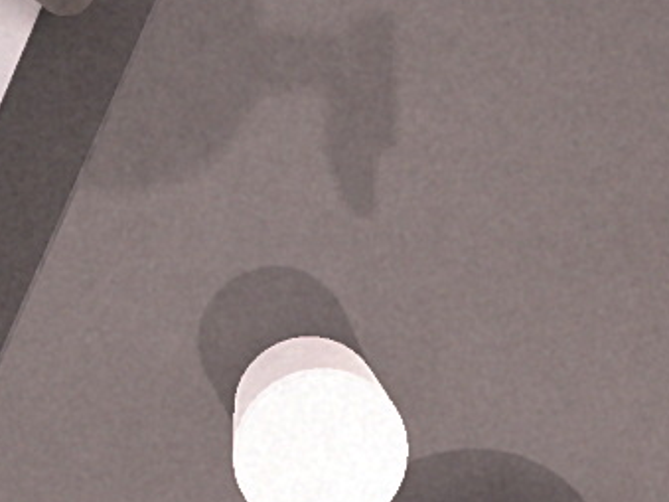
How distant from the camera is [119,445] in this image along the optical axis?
0.23 metres

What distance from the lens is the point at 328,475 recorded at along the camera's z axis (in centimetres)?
20.0

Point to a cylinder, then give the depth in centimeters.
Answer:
[316,437], 19.9 centimeters

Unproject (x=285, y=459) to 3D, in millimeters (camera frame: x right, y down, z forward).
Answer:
(-14, 59, 198)

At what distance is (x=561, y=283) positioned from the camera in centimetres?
24.8

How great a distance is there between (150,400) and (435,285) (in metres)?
0.10

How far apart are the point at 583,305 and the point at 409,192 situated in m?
0.07

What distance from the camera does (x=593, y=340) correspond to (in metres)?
0.25

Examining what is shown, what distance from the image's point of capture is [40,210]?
1.02 meters

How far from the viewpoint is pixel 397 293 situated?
0.788 ft

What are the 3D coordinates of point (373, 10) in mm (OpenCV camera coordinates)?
(12, -77, 229)

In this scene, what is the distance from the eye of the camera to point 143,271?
22.8 cm

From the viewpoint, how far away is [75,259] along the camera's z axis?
0.737 feet
